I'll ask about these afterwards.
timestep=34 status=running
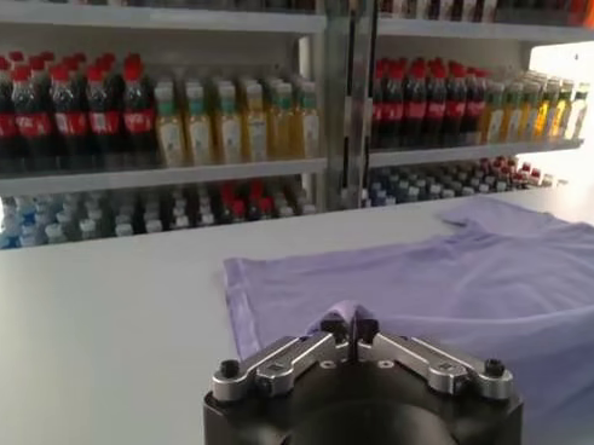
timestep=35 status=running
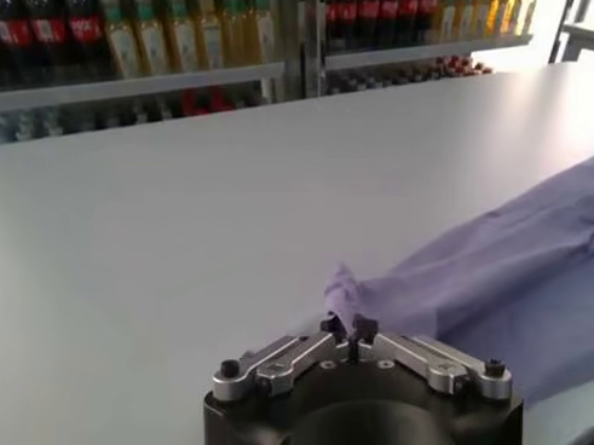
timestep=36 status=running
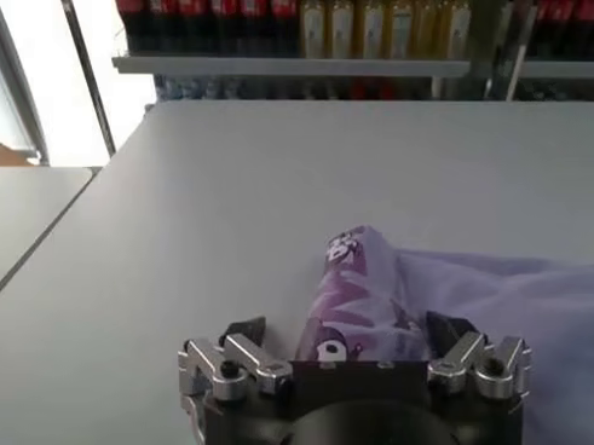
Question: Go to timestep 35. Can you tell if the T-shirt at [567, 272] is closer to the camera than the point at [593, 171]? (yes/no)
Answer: yes

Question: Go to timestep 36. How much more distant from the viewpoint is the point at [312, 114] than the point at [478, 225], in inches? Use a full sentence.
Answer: The depth of the point at [312, 114] exceeds that of the point at [478, 225] by 7.5 inches.

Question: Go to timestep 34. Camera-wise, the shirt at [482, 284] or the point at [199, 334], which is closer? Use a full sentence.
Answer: Of the point at [199, 334] and the shirt at [482, 284], the one nearer the lens is the point at [199, 334].

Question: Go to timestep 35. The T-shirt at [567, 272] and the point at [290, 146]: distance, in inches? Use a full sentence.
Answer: Taking depth into account, the T-shirt at [567, 272] and the point at [290, 146] are 13.7 inches apart.

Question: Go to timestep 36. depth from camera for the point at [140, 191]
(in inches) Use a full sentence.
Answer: The range from the camera to the point at [140, 191] is 13.9 inches.

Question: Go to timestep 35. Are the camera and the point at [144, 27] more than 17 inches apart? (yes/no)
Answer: yes

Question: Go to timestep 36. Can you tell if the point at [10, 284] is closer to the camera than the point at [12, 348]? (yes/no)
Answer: no

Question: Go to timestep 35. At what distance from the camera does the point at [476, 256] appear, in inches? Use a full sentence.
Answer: As far as I can tell, the point at [476, 256] is 12.1 inches from the camera.

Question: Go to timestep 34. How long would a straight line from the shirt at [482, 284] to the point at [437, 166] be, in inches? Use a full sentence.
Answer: The 3D distance between the shirt at [482, 284] and the point at [437, 166] comes to 46.1 inches.

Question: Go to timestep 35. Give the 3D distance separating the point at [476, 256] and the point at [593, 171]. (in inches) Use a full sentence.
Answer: The distance of the point at [476, 256] from the point at [593, 171] is about 9.6 inches.

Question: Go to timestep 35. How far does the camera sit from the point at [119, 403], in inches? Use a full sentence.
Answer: In camera coordinates, the point at [119, 403] has a depth of 9.6 inches.

